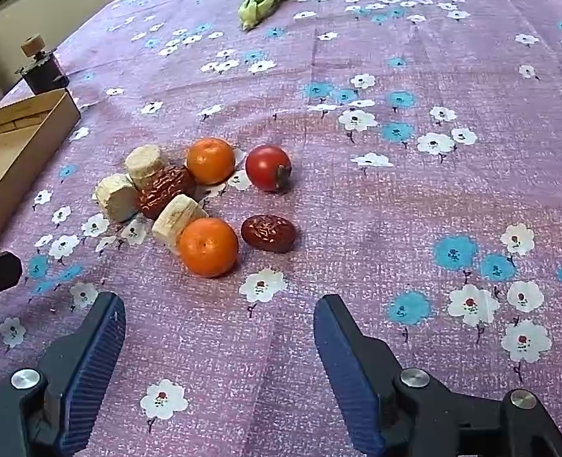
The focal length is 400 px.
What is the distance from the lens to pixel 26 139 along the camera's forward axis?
16.06 inches

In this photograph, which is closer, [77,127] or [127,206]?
[127,206]

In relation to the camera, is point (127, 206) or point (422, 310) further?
point (127, 206)

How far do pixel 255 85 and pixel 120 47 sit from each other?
0.312 meters

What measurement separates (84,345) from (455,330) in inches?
6.53

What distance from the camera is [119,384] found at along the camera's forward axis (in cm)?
19.6

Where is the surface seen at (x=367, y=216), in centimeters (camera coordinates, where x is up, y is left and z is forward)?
(0.6, -5.2, 23.5)

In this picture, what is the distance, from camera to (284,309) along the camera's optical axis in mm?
209

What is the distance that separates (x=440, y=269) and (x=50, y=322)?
0.244m

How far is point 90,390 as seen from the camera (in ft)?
0.257

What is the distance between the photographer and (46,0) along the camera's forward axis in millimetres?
1358

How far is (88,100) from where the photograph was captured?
0.427 m

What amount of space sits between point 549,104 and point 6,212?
486 millimetres

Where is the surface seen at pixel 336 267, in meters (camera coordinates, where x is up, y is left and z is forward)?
(-0.021, -0.031, 0.218)

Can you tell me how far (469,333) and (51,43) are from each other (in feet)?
6.707

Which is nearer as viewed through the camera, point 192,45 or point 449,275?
point 449,275

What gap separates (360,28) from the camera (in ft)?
1.274

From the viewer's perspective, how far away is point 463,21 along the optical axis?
0.360m

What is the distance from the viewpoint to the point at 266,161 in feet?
0.813

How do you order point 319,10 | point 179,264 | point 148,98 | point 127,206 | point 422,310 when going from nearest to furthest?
point 422,310 → point 179,264 → point 127,206 → point 148,98 → point 319,10

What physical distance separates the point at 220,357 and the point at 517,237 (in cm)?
17.7

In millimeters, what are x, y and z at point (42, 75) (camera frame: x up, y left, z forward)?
(212, 326, 449)

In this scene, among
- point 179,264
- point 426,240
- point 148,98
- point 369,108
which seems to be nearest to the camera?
point 426,240
